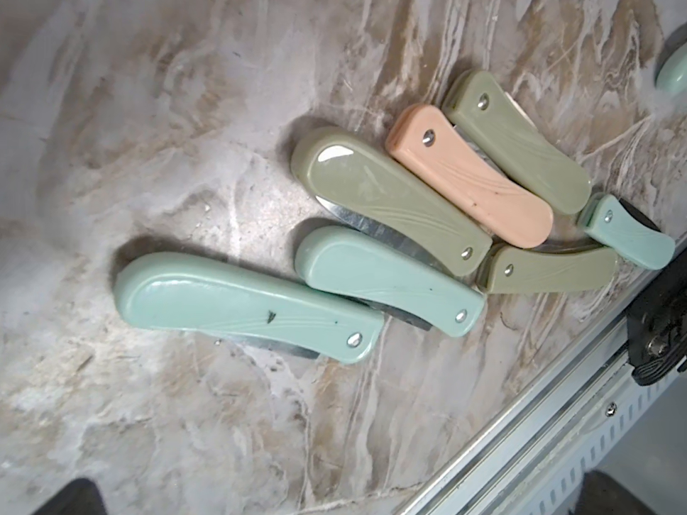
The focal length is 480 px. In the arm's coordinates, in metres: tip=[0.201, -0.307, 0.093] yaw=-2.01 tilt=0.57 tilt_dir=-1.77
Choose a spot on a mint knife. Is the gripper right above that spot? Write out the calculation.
Mint knife: at (174, 289)
Going straight down, the gripper lands at: (223, 332)
Gap right in the picture: about -0.013 m
Gap up in the picture: about 0.018 m
Picture right, in the arm's axes = (cos(yaw), sin(yaw)) = (cos(-2.01), sin(-2.01)) = (-0.425, -0.905)
Picture up, in the arm's axes = (-sin(yaw), cos(yaw)) = (0.905, -0.425)
Move = gap right * picture right + gap up * picture up = -0.013 * (-0.425, -0.905) + 0.018 * (0.905, -0.425) = (0.022, 0.004) m
Target = tip + move = (0.201, -0.307) + (0.022, 0.004) = (0.223, -0.303) m
Distance to move = sqrt(0.022^2 + 0.004^2) = 0.022 m
Lined up (within 0.02 m)? 0.022 >= 0.02, so no
